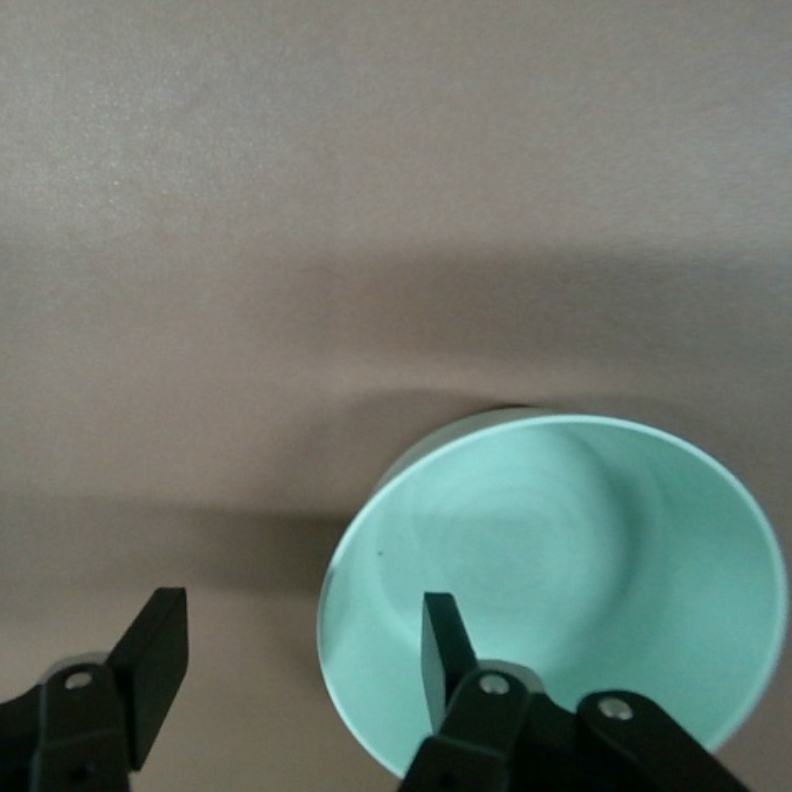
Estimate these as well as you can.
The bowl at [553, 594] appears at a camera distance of two hundred thirteen millimetres.
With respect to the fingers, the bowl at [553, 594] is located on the right.
